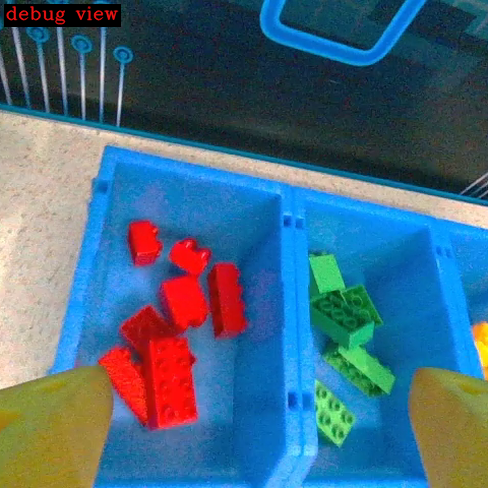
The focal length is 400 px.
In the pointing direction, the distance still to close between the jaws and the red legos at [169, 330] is 19.2 centimetres.
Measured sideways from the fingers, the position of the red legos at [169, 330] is 7.5 centimetres to the left.
